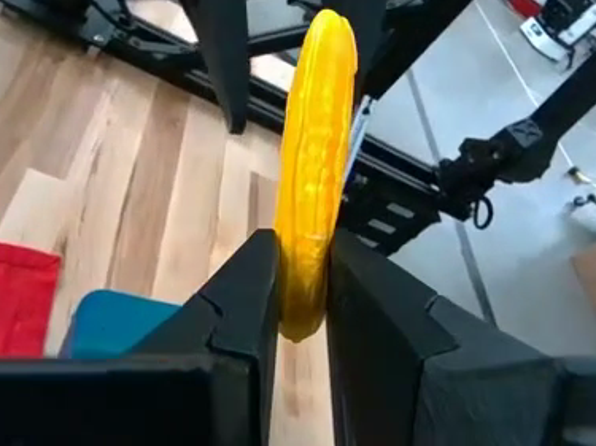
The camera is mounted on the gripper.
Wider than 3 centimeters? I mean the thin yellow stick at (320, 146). No.
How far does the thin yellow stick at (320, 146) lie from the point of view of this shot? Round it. 0.10 meters.
